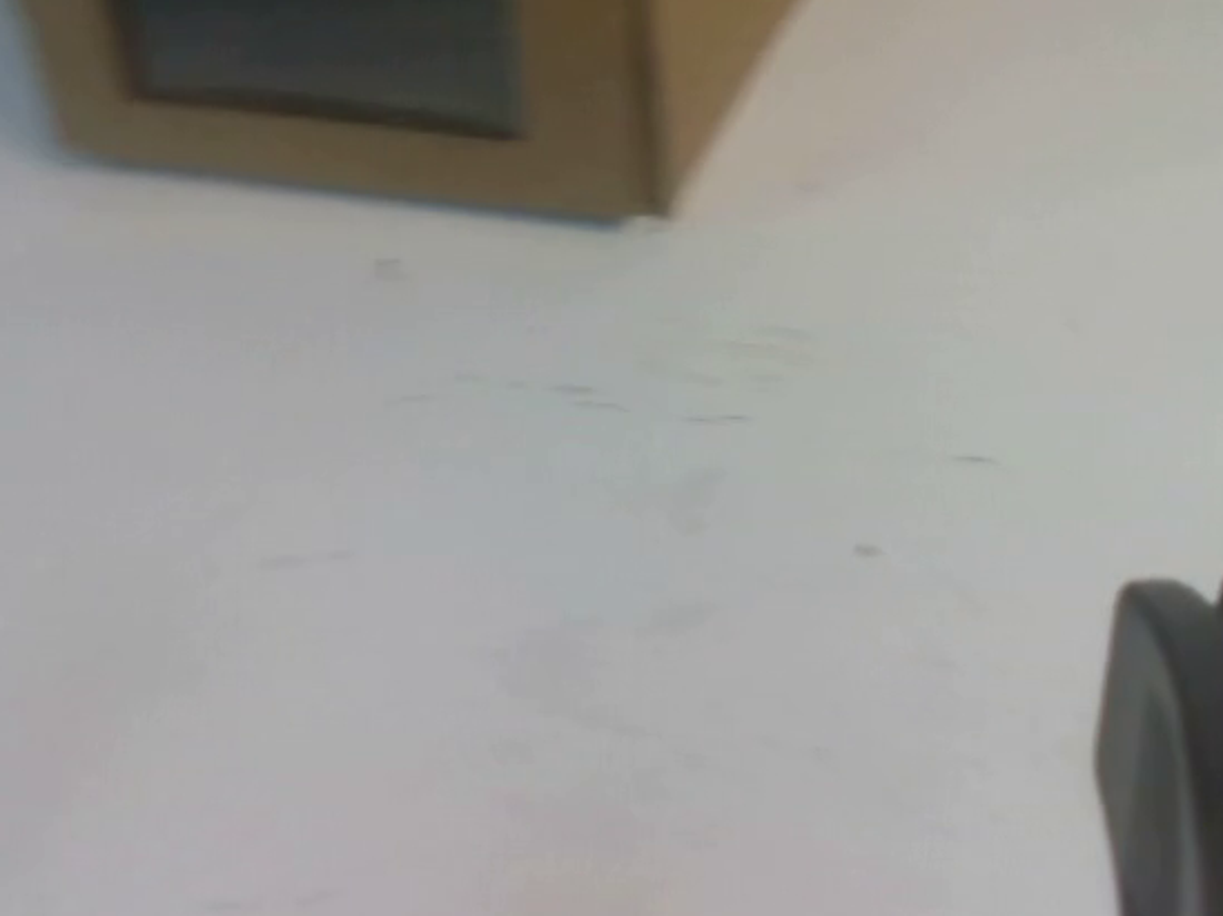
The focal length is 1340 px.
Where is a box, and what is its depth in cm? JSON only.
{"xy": [497, 43], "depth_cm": 54.1}
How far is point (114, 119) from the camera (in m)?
0.62
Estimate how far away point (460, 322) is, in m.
0.54
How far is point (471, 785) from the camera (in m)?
0.39
